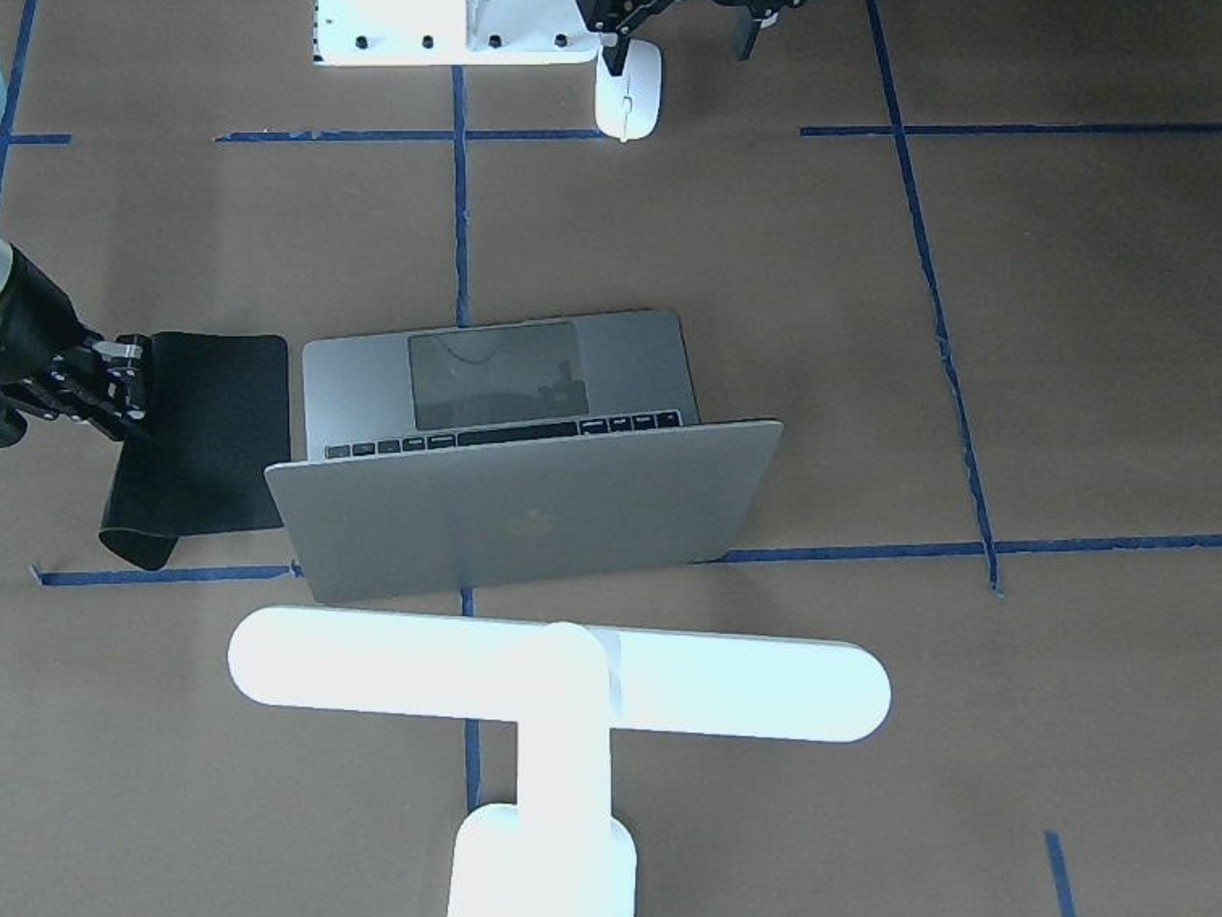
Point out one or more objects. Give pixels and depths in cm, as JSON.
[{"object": "grey laptop", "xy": [561, 452], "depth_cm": 65.5}]
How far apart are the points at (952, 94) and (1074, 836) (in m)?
0.66
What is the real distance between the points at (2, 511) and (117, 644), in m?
0.14
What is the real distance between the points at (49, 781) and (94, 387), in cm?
27.0
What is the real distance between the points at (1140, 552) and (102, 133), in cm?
92.6
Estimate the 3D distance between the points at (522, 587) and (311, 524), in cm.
19.7
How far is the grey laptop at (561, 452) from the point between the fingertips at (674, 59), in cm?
29.0
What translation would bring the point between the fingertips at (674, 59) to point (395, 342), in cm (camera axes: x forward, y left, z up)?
15.0, 20.8, -17.8
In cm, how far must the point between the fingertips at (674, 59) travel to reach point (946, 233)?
35.5
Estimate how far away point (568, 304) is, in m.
0.93
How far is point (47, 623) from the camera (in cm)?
80.9
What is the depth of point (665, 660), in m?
0.47
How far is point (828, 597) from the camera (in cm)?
84.0
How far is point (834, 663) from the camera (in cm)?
46.5
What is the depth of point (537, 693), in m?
0.46
